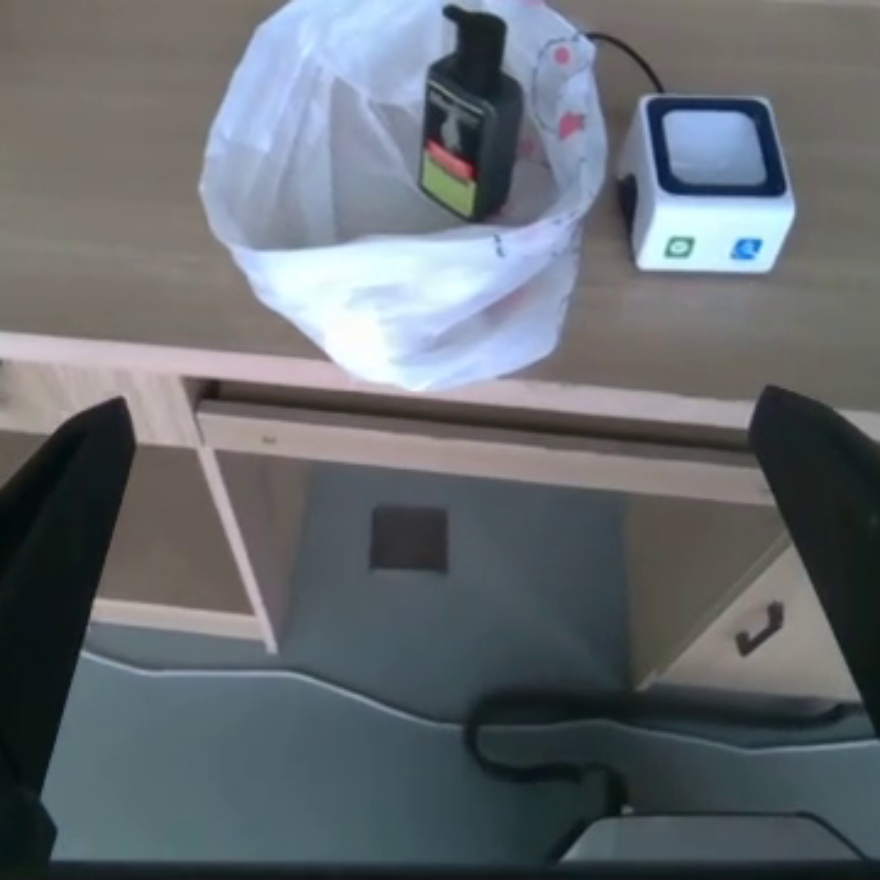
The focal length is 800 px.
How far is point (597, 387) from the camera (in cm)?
50.1
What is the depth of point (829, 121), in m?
0.652
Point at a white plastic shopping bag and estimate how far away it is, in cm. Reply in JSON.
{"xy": [402, 209], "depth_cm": 58.4}
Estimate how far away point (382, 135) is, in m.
0.623
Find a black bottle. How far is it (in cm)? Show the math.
Position in the image: (468, 121)
Edge pixels: (424, 110), (521, 118)
Apparent size = sqrt((521 - 424)^2 + (118 - 110)^2) = 97 px
Physical size: about 6.6 cm
Distance from the camera = focal length * physical size / apparent size = 800 * 6.6 / 97 = 54.4 cm
